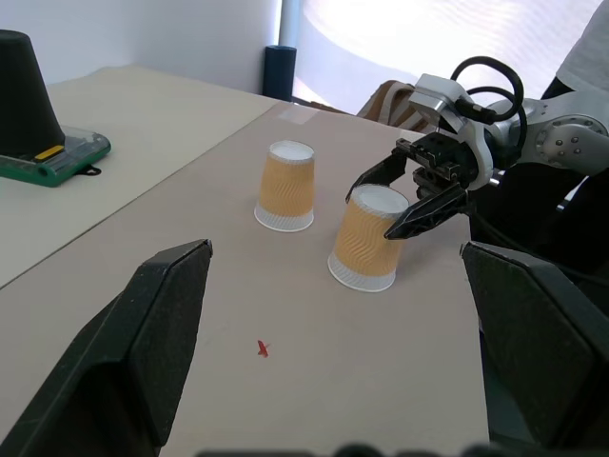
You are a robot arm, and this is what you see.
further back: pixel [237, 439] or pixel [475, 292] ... pixel [237, 439]
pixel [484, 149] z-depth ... 331 mm
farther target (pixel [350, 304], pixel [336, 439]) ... pixel [350, 304]
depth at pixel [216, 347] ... 280 mm
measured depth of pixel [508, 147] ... 358 mm
